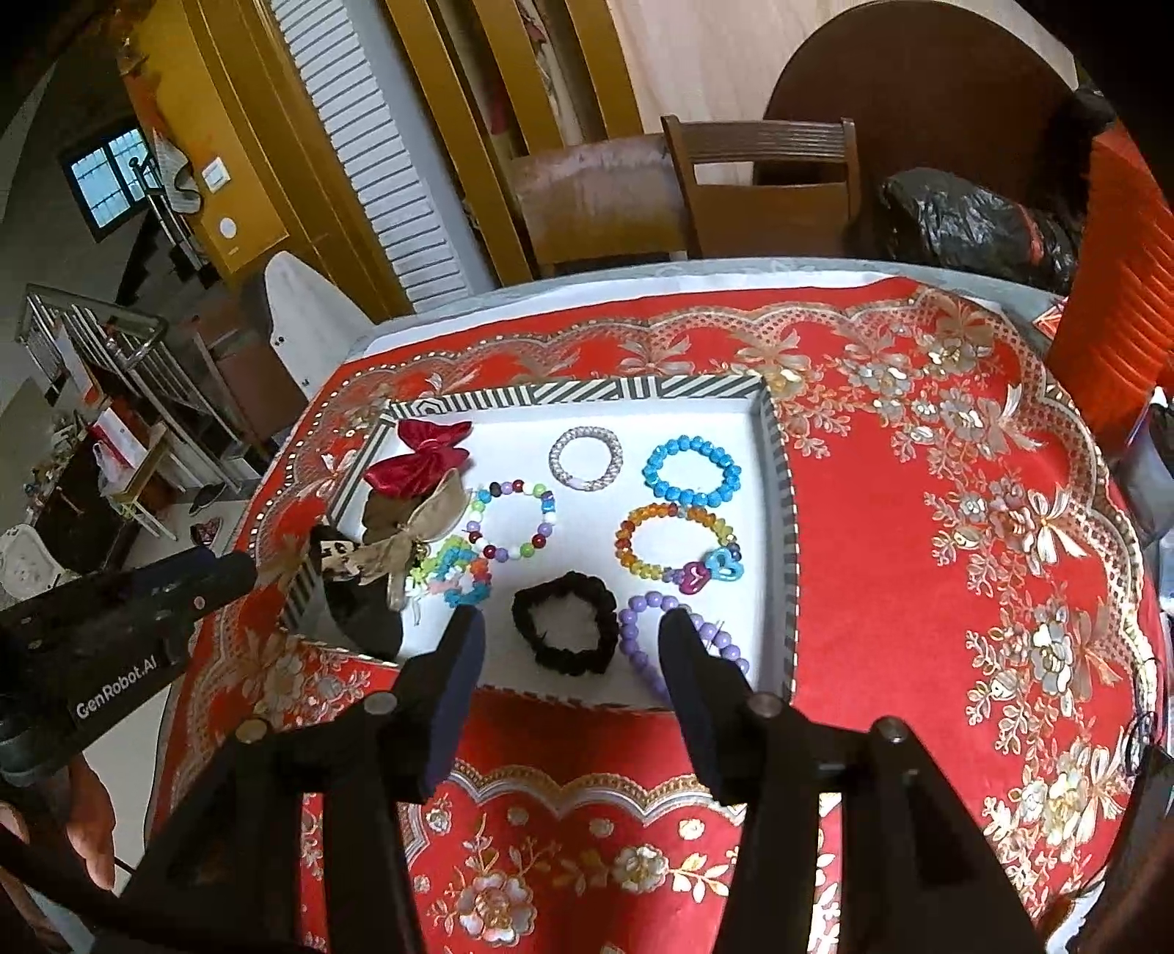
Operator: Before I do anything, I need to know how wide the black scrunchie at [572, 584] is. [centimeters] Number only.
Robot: 5.2
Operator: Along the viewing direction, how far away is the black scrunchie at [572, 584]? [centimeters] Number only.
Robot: 25.9
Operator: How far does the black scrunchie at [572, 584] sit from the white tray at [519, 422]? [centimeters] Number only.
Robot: 16.3
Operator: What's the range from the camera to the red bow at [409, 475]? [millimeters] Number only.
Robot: 312
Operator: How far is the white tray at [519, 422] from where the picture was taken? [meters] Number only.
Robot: 0.368
